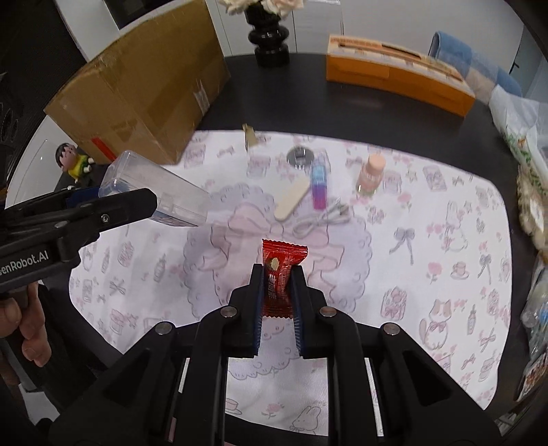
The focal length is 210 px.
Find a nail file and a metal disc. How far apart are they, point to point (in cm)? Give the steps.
Nail file: pixel (291, 199), depth ≈ 25.5 cm
Metal disc: pixel (300, 156), depth ≈ 28.7 cm
Difference in the image plane ≈ 6.5 cm
Depth difference = 28.7 − 25.5 = 3.2 cm
Straight-line distance = √(difference in the image plane² + depth difference²) = √(6.5² + 3.2²) = 7.2 cm
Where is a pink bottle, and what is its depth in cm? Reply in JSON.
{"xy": [371, 173], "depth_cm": 21.3}
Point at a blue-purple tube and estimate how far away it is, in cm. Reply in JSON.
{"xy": [319, 185], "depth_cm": 24.6}
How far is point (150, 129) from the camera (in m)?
0.241
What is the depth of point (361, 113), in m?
0.312
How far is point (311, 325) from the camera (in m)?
0.073
